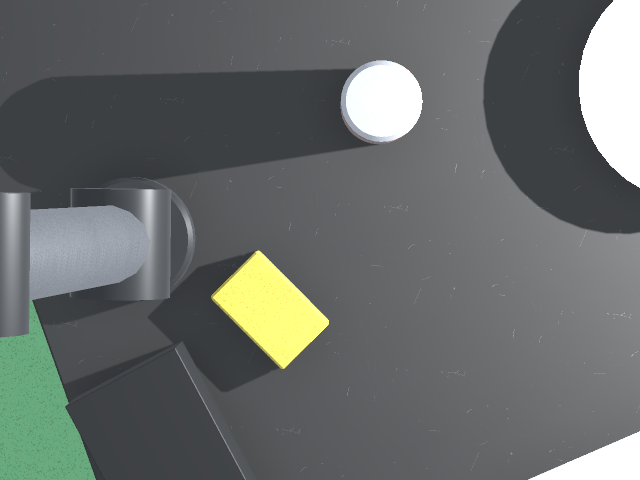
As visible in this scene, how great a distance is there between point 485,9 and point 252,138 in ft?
0.759

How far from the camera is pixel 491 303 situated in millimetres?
1710

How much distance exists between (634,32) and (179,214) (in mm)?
422

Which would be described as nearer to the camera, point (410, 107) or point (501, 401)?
point (410, 107)

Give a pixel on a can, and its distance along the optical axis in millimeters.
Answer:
(380, 102), 1583 millimeters

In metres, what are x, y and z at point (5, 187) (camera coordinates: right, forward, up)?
(-0.275, 1.711, 0.046)

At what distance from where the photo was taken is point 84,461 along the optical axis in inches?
95.02

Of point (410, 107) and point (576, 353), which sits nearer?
point (410, 107)

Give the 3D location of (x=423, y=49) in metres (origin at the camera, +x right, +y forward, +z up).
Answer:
(0.090, 1.703, 0.166)

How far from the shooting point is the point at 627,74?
5.567 feet

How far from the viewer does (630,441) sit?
5.535 ft

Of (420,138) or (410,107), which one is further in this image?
(420,138)

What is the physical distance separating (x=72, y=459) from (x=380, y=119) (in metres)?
0.974

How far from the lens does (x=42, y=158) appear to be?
171.0 cm

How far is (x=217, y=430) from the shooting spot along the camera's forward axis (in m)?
1.642

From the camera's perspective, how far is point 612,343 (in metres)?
1.711

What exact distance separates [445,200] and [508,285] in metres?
0.092

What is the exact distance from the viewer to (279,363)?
168.6cm
